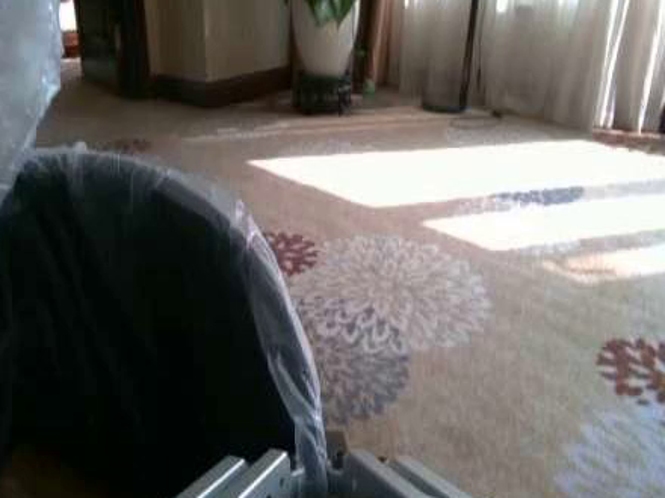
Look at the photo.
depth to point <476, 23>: 2.44 m
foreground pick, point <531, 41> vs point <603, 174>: Point <603, 174>
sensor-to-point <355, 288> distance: 1.09 m
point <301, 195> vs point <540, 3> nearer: Point <301, 195>
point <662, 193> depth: 1.62 m
